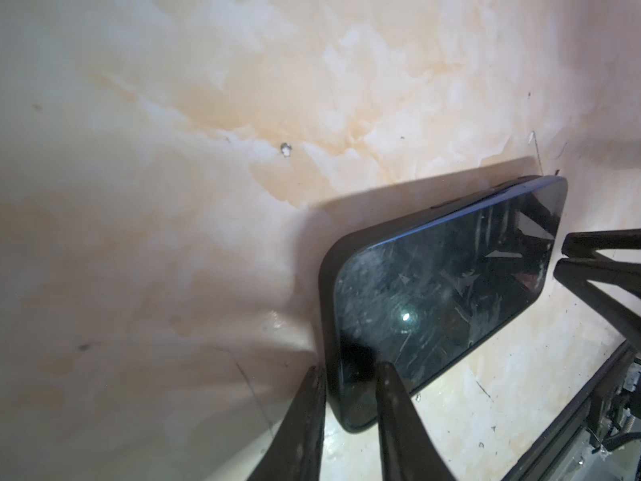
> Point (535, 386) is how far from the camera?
About 19.9 centimetres.
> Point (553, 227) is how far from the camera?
About 13.5 centimetres.
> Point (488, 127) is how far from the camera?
About 11.8 centimetres.
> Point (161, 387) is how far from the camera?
About 7.8 centimetres.
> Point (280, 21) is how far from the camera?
About 7.2 centimetres.
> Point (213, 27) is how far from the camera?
About 6.7 centimetres.
